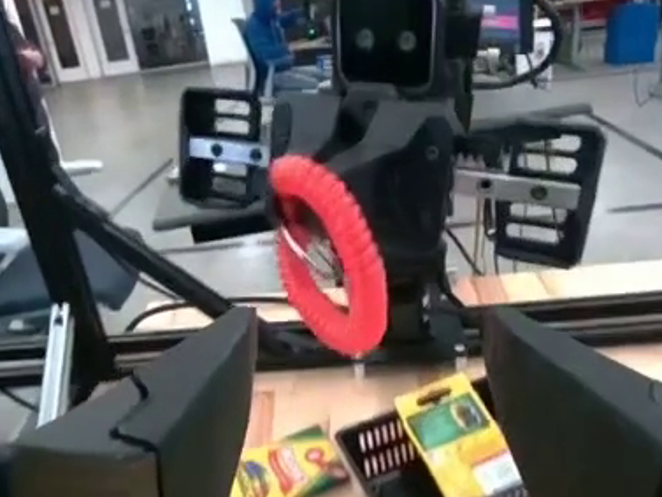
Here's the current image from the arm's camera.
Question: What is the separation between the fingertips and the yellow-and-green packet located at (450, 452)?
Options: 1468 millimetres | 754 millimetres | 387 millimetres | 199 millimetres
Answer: 387 millimetres

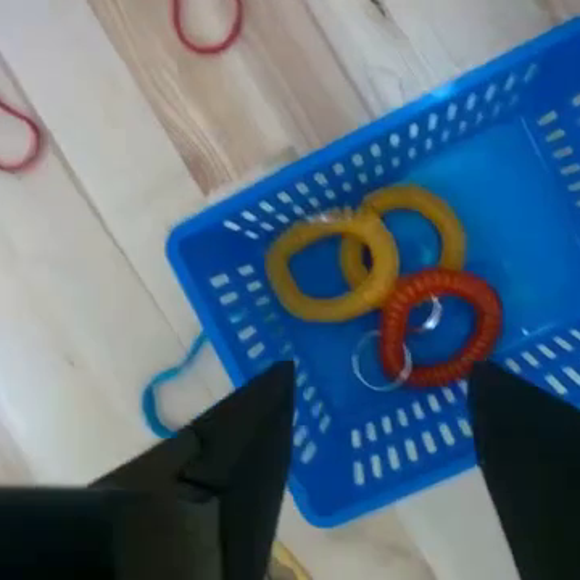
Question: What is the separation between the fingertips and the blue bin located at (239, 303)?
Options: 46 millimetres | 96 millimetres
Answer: 96 millimetres

